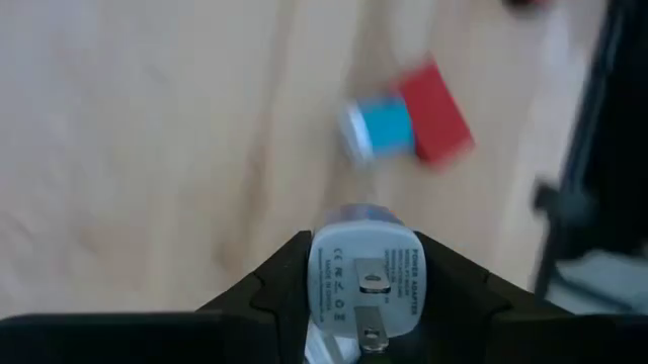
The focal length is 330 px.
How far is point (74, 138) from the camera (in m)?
0.169
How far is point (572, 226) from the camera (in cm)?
25.5
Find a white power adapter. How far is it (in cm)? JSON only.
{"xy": [368, 277], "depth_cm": 7.5}
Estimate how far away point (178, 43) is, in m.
0.176
